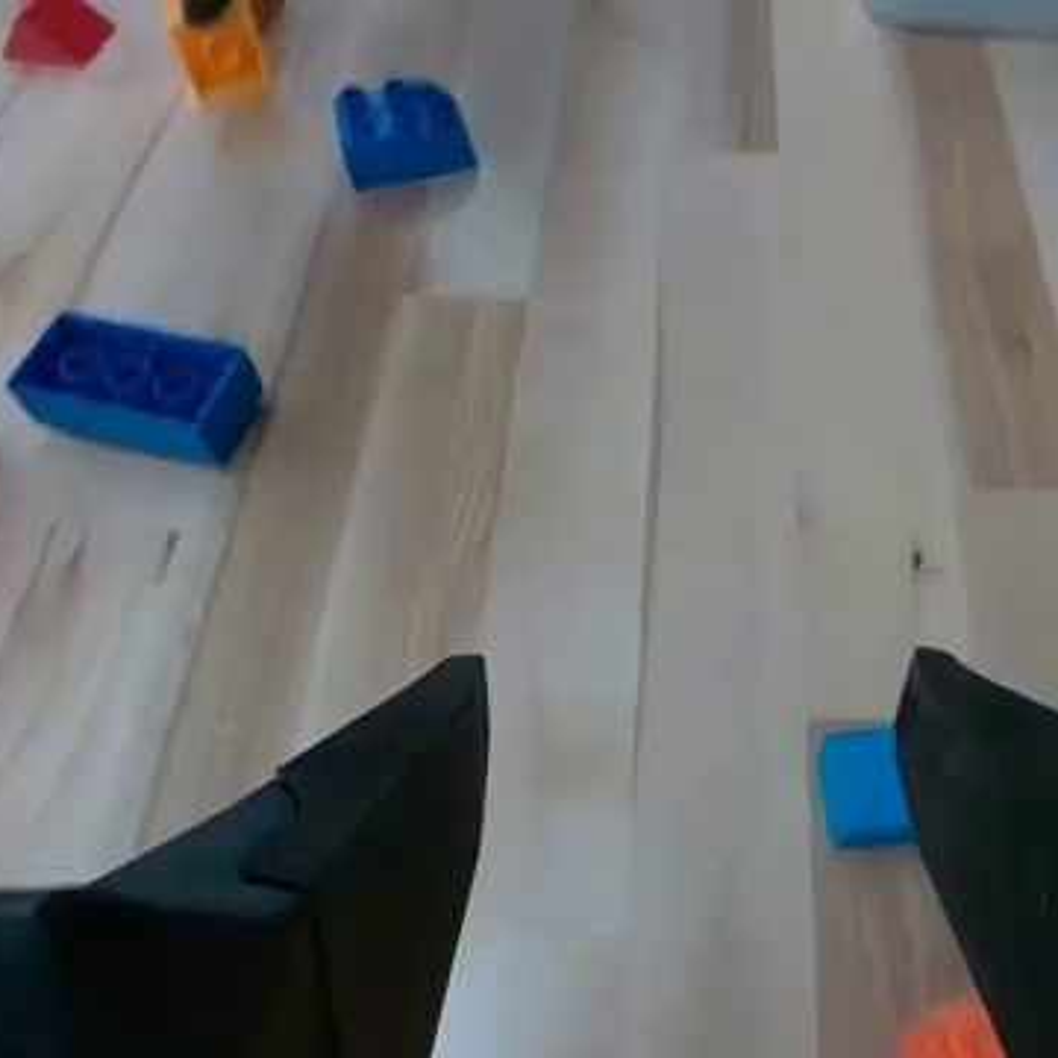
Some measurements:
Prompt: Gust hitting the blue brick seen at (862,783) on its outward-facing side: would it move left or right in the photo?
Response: left

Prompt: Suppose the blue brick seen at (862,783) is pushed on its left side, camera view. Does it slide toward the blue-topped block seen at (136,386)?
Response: no

